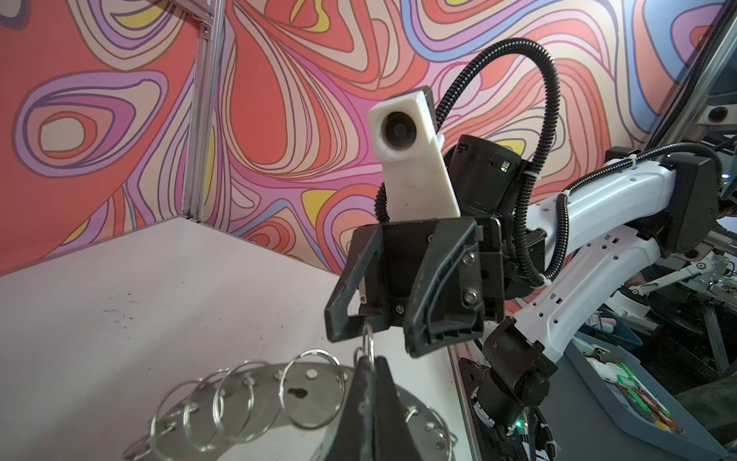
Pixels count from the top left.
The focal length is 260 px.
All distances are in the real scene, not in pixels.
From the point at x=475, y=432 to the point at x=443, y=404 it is 5 cm.
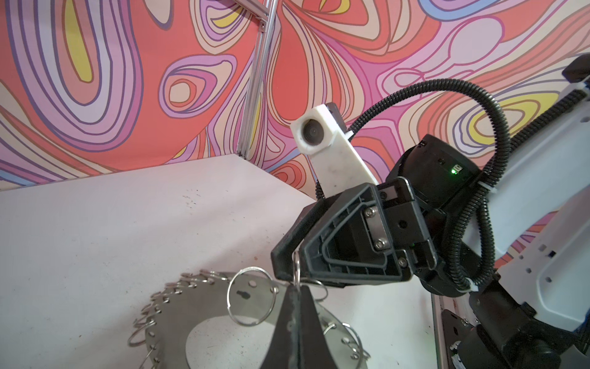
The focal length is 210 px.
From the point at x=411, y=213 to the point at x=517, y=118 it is 52 cm.
